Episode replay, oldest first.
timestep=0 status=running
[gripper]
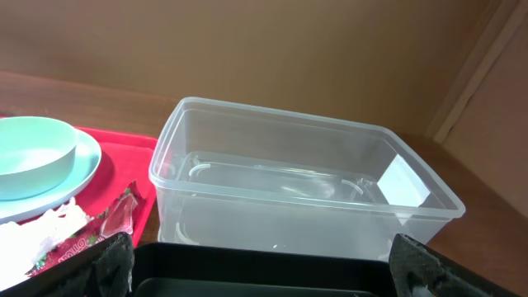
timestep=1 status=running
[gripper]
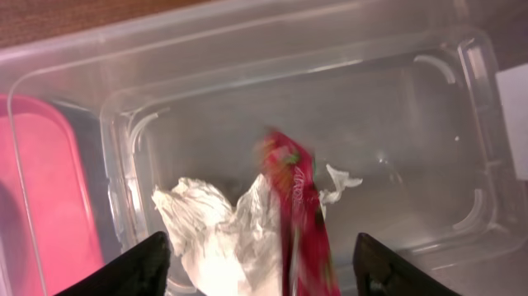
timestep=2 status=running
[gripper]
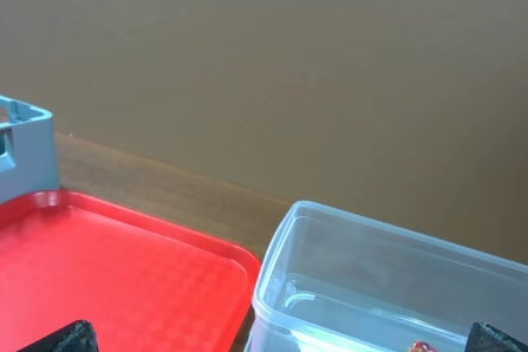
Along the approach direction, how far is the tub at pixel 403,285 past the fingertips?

9.8 inches

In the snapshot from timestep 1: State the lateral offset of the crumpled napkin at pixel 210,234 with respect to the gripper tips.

1.4 inches left

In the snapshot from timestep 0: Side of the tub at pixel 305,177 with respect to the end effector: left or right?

right

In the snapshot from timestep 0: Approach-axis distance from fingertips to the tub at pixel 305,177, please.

11.6 inches

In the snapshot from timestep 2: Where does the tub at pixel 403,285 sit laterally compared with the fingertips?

4.8 inches right

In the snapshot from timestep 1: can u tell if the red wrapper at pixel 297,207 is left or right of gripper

right

